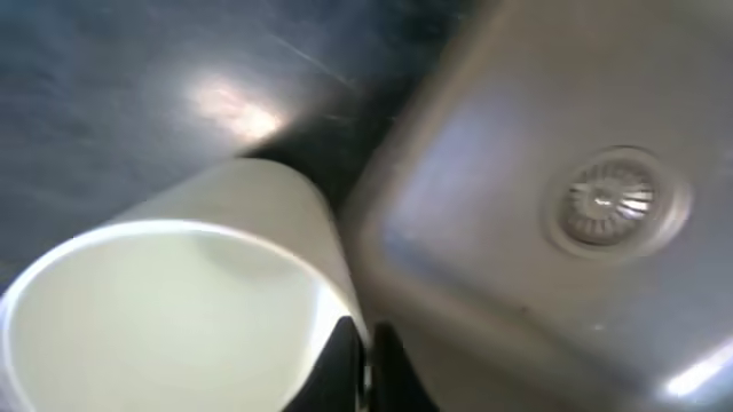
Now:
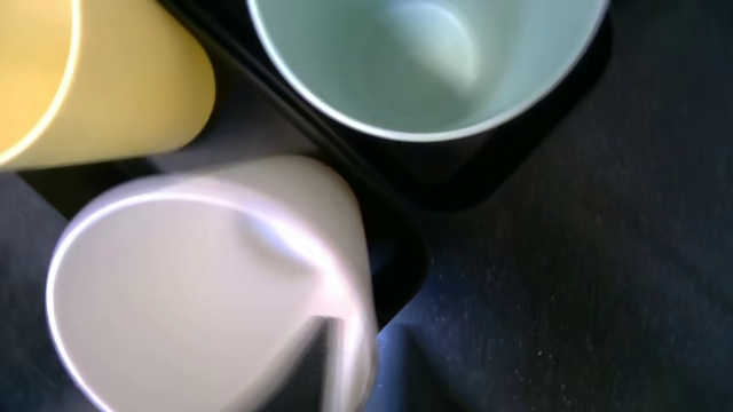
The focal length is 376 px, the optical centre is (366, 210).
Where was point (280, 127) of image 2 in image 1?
out of view
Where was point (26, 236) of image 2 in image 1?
out of view
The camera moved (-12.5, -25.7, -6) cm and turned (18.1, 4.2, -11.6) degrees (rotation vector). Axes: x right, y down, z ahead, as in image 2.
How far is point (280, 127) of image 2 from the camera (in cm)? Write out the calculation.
Match in image 1: out of view, so can't triangulate
Estimated depth ≈ 16.4 cm
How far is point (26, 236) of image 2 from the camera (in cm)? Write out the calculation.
Match in image 1: out of view, so can't triangulate
Estimated depth ≈ 18.3 cm
